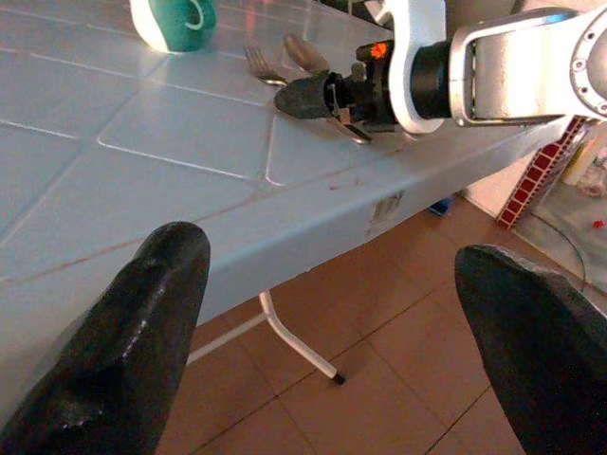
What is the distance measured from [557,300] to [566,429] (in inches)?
0.83

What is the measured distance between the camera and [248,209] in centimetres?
19.9

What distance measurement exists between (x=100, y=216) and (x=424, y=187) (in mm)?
190

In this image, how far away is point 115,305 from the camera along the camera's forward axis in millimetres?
65

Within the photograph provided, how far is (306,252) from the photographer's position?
7.93 inches

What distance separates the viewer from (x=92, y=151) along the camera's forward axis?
0.219 meters

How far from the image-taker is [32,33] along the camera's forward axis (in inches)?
13.92

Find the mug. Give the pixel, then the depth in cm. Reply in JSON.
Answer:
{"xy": [175, 20], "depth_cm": 34.1}

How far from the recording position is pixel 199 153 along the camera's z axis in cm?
23.4

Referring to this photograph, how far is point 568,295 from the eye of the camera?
0.070 m

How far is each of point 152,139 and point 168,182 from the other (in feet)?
0.157

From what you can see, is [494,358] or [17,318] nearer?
[494,358]

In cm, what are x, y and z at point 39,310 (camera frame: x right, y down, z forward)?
(-9.7, 3.0, 13.8)

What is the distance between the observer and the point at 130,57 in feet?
1.122

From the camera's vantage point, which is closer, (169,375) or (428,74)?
(169,375)

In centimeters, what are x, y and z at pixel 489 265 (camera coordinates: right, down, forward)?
(4.2, 0.9, 8.8)

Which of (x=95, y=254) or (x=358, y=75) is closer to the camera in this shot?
(x=95, y=254)
